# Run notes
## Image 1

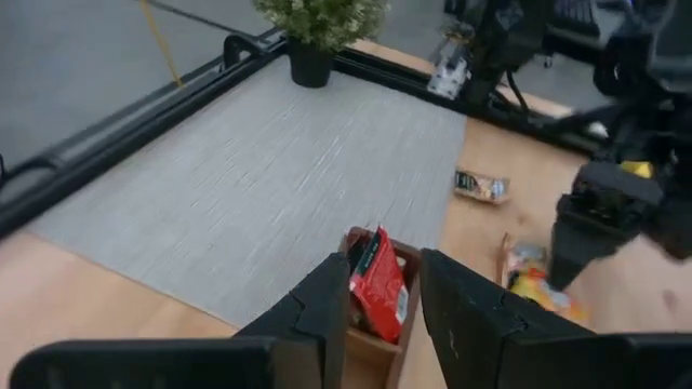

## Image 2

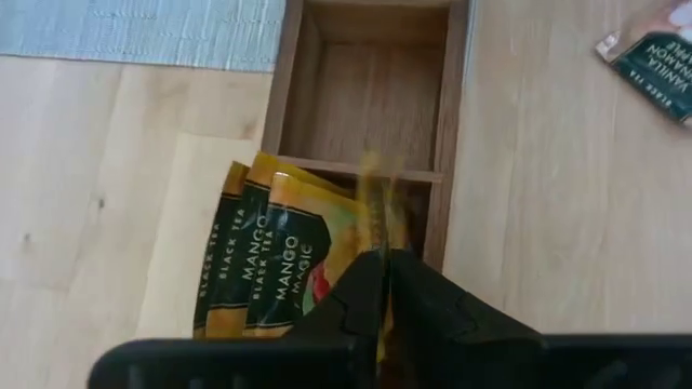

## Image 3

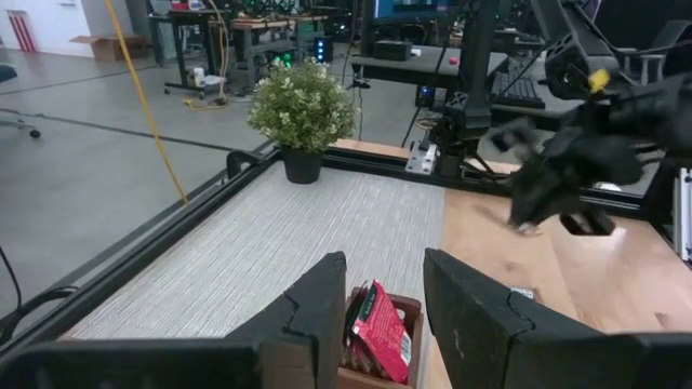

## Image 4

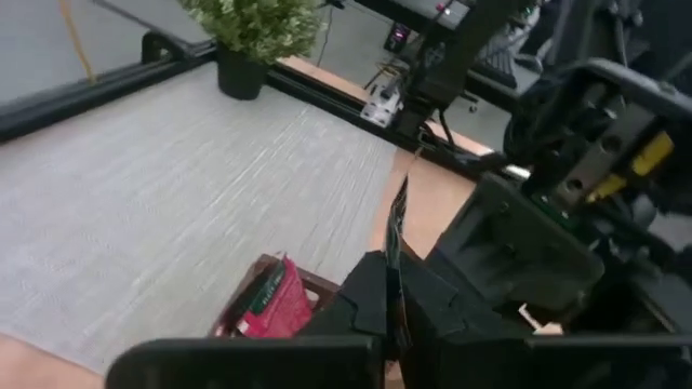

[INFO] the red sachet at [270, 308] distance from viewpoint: 20.7 cm
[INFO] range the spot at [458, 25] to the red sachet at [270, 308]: 46.7 cm
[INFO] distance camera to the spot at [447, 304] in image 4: 6.9 cm
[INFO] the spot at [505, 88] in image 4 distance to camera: 92.4 cm
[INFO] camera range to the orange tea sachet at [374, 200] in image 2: 13.2 cm
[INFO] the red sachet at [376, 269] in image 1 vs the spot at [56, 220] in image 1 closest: The red sachet at [376, 269] in image 1
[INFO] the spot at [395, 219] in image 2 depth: 13.0 cm
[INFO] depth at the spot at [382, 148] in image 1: 50.1 cm
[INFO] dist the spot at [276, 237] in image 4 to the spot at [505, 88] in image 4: 81.6 cm
